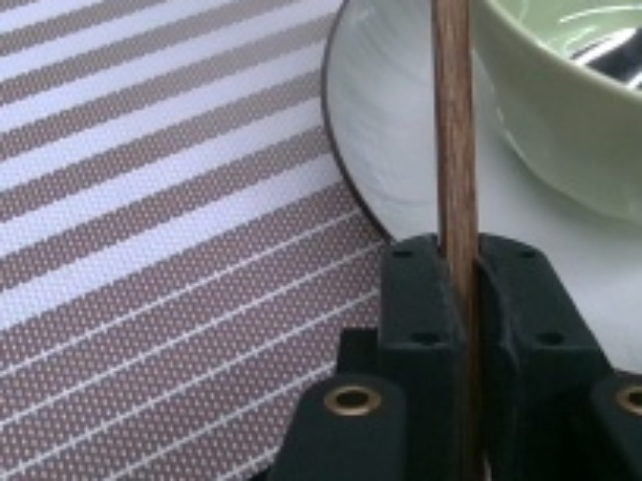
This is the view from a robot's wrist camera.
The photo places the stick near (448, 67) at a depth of 109 millimetres.
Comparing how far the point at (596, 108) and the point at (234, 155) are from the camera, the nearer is the point at (596, 108).
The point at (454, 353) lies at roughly 78 millimetres from the camera.
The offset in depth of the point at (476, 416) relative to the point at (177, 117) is -152 millimetres.
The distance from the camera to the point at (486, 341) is 91 millimetres.
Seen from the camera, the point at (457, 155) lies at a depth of 105 millimetres.
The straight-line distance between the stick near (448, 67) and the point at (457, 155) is 15 millimetres.
